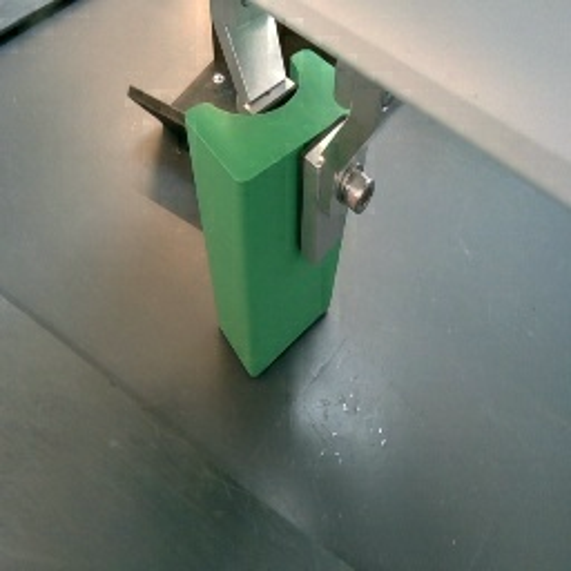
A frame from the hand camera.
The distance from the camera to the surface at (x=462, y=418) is 18.5 centimeters.
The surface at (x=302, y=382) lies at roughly 18.8 centimeters from the camera.
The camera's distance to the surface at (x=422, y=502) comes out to 16.5 centimeters.
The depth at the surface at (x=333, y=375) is 19.1 centimeters.
